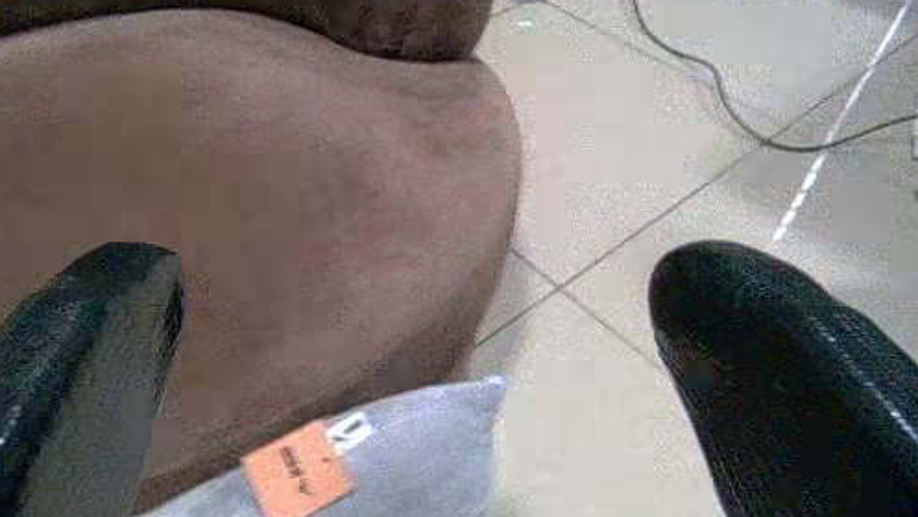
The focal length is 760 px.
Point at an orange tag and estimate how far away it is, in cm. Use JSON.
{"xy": [290, 475], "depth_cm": 43.2}
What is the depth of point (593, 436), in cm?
89.6
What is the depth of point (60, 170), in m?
0.59
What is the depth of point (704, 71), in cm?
142.0
